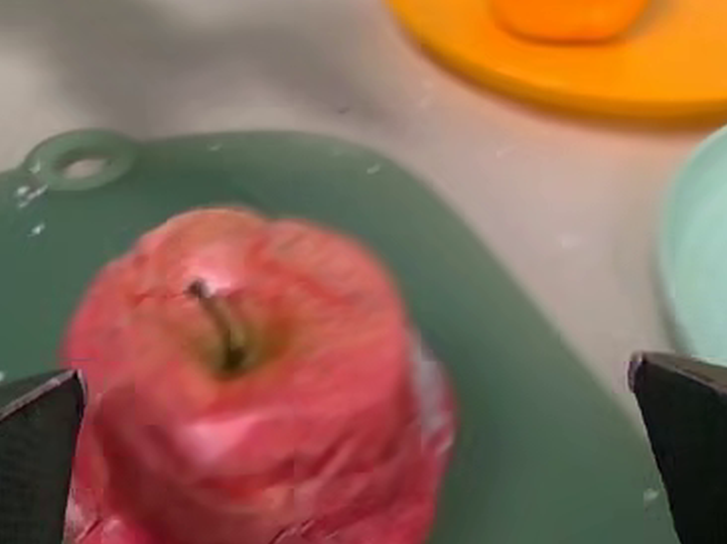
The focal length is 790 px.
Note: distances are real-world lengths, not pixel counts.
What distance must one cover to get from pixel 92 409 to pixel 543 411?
0.12 meters

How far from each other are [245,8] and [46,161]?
0.13 m

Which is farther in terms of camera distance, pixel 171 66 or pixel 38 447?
pixel 171 66

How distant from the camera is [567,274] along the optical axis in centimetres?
23.9

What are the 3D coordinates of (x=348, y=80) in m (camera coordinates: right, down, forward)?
(-0.006, -0.074, 0.311)

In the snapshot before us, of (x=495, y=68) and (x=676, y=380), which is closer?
(x=676, y=380)

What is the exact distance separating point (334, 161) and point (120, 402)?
16.2 centimetres

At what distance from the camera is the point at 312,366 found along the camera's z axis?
0.408 feet

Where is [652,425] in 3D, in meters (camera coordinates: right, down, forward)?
(0.035, 0.019, 0.099)

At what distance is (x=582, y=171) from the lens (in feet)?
0.91

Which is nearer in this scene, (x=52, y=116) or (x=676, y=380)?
(x=676, y=380)

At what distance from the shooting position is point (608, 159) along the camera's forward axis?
28.3 cm

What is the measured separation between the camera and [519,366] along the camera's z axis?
0.21m

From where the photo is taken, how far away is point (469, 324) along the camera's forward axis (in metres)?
0.22

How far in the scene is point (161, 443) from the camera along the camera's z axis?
0.12 m

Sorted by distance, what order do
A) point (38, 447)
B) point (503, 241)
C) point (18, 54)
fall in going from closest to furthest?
1. point (38, 447)
2. point (503, 241)
3. point (18, 54)

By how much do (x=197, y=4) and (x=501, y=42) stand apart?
133mm

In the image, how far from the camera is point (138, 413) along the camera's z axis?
12.1 cm

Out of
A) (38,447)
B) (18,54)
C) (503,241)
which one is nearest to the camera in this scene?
(38,447)

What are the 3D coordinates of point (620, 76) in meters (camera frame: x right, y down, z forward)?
(0.097, -0.074, 0.314)

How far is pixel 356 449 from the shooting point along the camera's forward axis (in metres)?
0.13

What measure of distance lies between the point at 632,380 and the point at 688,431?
0.01 metres

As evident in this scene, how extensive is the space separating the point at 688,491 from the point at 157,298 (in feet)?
0.28
